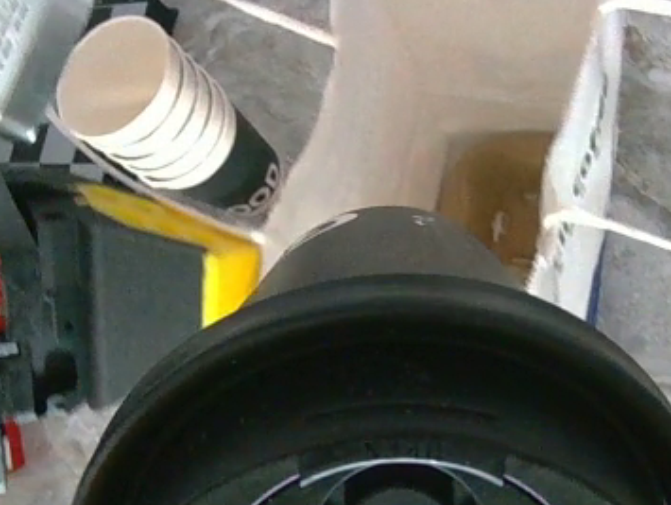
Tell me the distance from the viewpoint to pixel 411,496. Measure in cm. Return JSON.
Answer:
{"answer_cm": 7.7}
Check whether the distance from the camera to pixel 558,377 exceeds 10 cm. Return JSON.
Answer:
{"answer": false}
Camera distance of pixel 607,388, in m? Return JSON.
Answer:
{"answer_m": 0.083}
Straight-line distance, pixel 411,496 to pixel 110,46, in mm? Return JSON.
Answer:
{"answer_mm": 474}
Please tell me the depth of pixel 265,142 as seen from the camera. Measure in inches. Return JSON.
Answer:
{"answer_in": 23.7}
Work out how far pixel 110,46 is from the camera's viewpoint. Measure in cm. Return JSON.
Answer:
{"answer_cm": 49.6}
